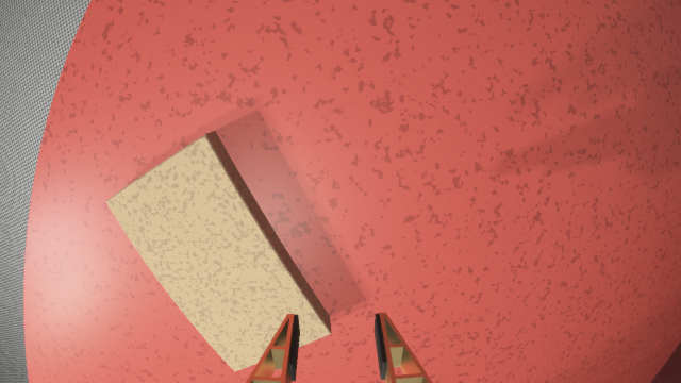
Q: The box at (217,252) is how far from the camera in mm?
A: Around 197mm.
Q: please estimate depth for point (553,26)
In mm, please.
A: Around 199mm.
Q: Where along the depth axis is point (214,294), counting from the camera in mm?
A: Around 204mm.
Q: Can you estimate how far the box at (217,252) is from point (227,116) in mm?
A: Around 81mm.
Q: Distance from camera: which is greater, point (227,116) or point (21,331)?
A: Point (21,331).
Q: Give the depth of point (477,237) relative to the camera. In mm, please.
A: Around 237mm.
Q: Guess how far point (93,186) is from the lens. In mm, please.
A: Around 199mm.
